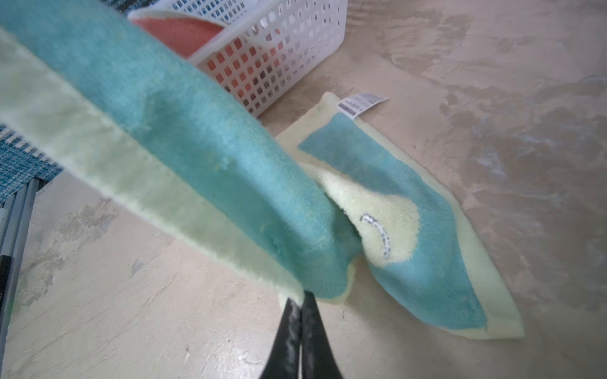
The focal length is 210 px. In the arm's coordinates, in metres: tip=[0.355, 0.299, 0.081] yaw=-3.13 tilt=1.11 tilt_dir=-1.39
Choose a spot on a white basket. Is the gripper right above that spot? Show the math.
White basket: pixel (279, 37)
Where the gripper would land: (329, 321)
Offset right in the picture ≈ -0.013 m
Offset up in the picture ≈ 0.233 m
Picture right, in the arm's axes = (cos(yaw), sin(yaw)) = (cos(-3.13), sin(-3.13)) = (-1.000, -0.012)
Picture up, in the arm's axes = (-sin(yaw), cos(yaw)) = (0.012, -1.000)
Move = offset right · picture right + offset up · picture up = -0.013 · (-1.000, -0.012) + 0.233 · (0.012, -1.000) = (0.016, -0.233) m
Goal = tip + move = (0.355, 0.299) + (0.016, -0.233) = (0.371, 0.066) m
Length of the move = √(0.016² + (-0.233)²) = 0.234 m
Lined up (within 0.02 m)? 0.234 ≥ 0.02, so no
